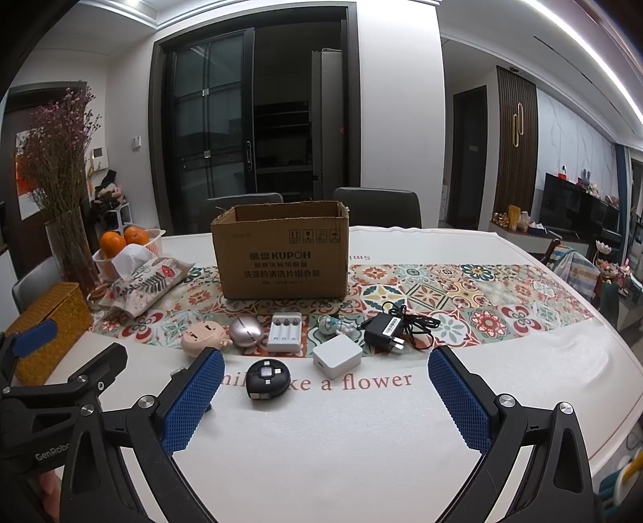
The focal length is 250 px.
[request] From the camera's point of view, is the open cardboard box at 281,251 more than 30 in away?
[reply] no
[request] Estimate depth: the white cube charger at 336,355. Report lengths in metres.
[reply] 0.298 m
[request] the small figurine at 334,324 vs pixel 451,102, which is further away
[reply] pixel 451,102
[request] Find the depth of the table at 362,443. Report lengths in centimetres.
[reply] 21.3 cm
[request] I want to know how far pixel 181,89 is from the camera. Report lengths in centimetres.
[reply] 122.5 cm
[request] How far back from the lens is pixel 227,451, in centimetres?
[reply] 19.7 cm
